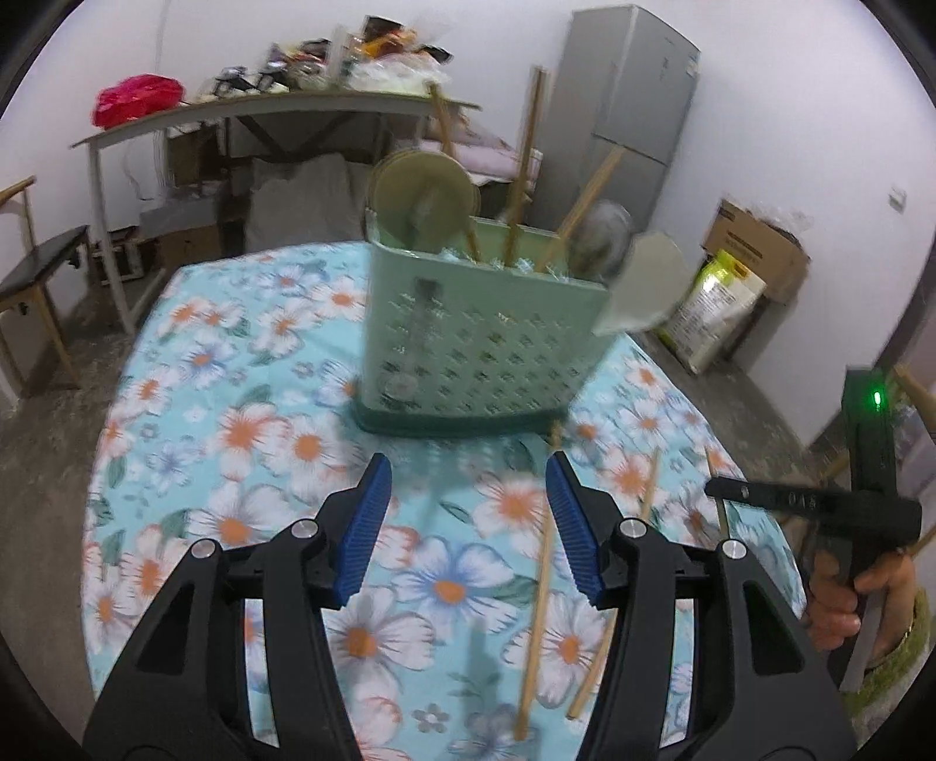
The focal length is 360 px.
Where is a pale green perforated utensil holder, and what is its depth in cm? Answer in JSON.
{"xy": [469, 350], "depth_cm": 20.7}
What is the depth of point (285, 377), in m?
0.254
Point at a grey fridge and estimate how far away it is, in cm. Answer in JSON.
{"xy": [635, 85], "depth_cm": 129.6}
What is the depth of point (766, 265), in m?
1.114
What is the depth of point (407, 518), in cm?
20.4
